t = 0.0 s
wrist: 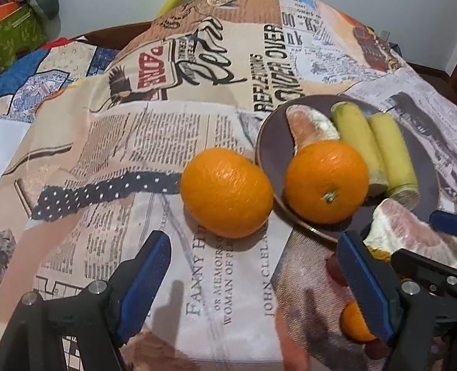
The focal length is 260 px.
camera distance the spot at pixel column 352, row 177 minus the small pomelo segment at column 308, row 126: -82mm
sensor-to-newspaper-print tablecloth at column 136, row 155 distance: 230mm
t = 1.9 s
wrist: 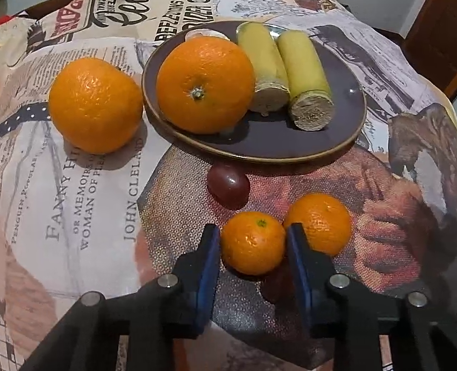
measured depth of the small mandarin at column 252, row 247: 115mm
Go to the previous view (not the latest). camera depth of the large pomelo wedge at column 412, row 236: 153mm
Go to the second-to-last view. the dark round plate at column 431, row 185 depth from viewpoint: 207mm
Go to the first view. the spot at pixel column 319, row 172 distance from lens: 166mm
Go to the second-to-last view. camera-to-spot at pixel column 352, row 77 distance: 355mm
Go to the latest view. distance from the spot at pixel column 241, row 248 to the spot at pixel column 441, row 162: 241mm
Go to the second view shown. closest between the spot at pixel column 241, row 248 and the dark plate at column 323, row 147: the spot at pixel column 241, row 248
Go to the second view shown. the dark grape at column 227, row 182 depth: 146mm
